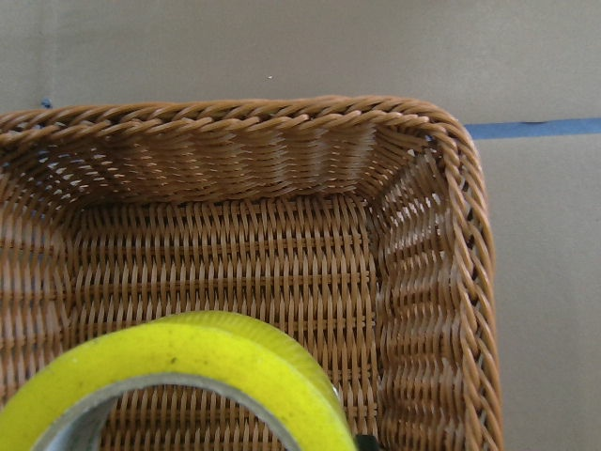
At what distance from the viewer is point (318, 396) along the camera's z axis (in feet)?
0.39

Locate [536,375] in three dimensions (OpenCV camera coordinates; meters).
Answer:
(0.133, 0.083, 0.246)

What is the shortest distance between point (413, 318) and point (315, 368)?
3.26 inches

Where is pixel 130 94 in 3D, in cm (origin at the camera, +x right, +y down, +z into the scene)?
(-10.7, -8.4, 27.5)

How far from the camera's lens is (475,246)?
186mm

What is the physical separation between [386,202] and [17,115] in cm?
18.5

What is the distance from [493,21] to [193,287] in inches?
9.84

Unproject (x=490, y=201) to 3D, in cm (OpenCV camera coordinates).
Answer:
(11.3, -1.6, 26.1)

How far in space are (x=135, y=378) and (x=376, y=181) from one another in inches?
6.31

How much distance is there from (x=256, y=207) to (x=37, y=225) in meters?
0.12

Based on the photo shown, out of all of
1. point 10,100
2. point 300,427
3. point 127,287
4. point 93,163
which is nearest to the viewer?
point 300,427

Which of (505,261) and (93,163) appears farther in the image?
(505,261)

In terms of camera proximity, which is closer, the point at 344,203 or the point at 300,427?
the point at 300,427

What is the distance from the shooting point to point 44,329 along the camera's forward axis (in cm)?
23.5

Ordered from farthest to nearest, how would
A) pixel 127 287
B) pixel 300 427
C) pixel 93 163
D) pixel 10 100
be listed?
pixel 10 100 → pixel 127 287 → pixel 93 163 → pixel 300 427

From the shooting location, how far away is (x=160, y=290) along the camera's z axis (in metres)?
0.25

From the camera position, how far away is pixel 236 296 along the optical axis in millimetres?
249

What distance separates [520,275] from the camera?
0.25m

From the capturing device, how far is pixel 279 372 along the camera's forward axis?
0.12m

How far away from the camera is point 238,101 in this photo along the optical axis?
19.7 centimetres

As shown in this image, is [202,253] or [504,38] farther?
[504,38]

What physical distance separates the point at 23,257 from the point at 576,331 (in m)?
0.31

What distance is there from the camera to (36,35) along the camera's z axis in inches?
11.14
